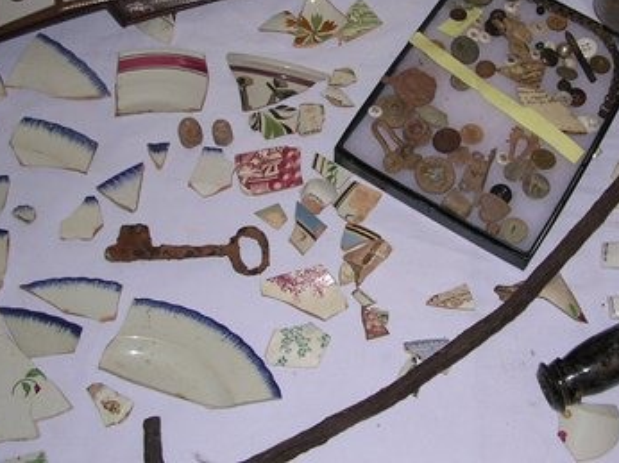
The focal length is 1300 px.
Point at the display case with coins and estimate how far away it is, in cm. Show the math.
Position in the image: (491, 111)
Edges: (408, 201), (580, 15)
Span in pixels = √((580 − 408)² + (201 − 15)²) = 253 px
True span ≈ 18.1 cm
Depth = focal length × true span ÷ span in pixels = 1300 × 18.1 ÷ 253 = 93.0 cm
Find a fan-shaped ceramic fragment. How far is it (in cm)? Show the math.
Position in the image: (186, 356)
Edges: (118, 333), (279, 392)
Span in pixels = √((279 − 118)² + (392 − 333)²) = 171 px
True span ≈ 11.1 cm
Depth = focal length × true span ÷ span in pixels = 1300 × 11.1 ÷ 171 = 84.4 cm
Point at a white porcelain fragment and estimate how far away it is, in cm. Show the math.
Position in the image: (56, 72)
Edges: (20, 59), (108, 90)
Span in pixels = √((108 − 20)² + (90 − 59)²) = 93 px
True span ≈ 6.6 cm
Depth = focal length × true span ÷ span in pixels = 1300 × 6.6 ÷ 93 = 92.3 cm
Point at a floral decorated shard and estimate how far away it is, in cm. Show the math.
Position in the image: (308, 292)
Edges: (263, 281), (346, 301)
Span in pixels = √((346 − 263)² + (301 − 281)²) = 85 px
True span ≈ 5.7 cm
Depth = focal length × true span ÷ span in pixels = 1300 × 5.7 ÷ 85 = 87.2 cm
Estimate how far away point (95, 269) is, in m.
0.868
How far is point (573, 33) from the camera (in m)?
0.963
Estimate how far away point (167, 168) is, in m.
0.904
